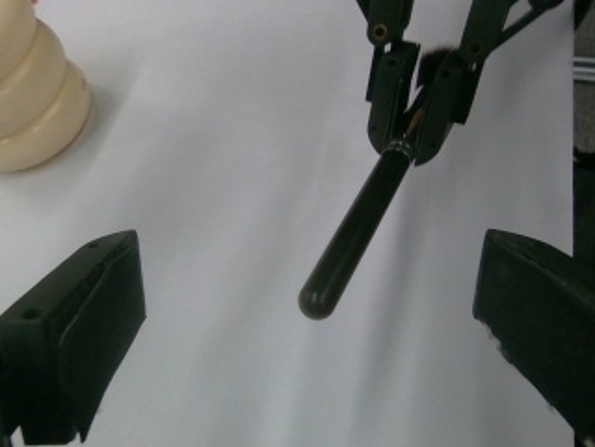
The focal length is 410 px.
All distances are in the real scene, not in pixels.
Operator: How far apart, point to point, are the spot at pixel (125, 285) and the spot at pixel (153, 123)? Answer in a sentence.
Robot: The spot at pixel (125, 285) and the spot at pixel (153, 123) are 23.4 cm apart.
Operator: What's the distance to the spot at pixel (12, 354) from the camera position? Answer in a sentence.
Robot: From the lens, the spot at pixel (12, 354) is about 5.8 cm away.
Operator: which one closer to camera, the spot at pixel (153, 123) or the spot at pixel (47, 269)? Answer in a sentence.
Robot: In the comparison between the spot at pixel (153, 123) and the spot at pixel (47, 269), the closer to the camera is the spot at pixel (47, 269).
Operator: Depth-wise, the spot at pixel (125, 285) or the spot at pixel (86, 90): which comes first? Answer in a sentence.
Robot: Of the spot at pixel (125, 285) and the spot at pixel (86, 90), the camera is closer to the spot at pixel (125, 285).
